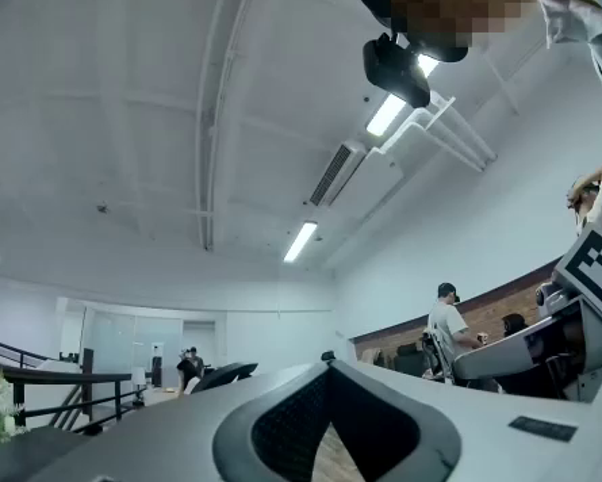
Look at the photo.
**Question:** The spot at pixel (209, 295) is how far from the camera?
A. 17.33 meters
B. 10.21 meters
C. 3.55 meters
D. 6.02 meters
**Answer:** C. 3.55 meters

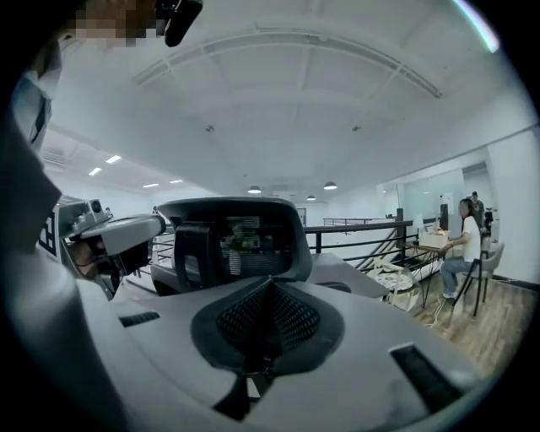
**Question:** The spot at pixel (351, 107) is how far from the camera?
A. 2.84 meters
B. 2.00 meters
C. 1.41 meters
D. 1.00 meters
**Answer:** B. 2.00 meters

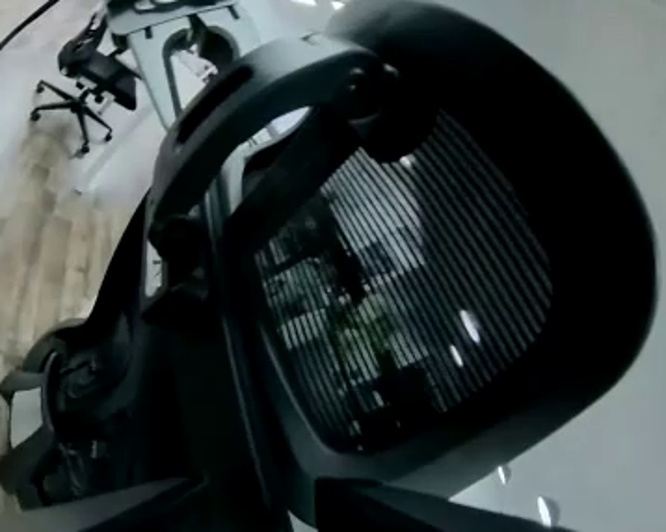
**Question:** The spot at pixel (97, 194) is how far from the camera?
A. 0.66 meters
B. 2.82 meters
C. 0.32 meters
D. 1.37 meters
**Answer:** D. 1.37 meters

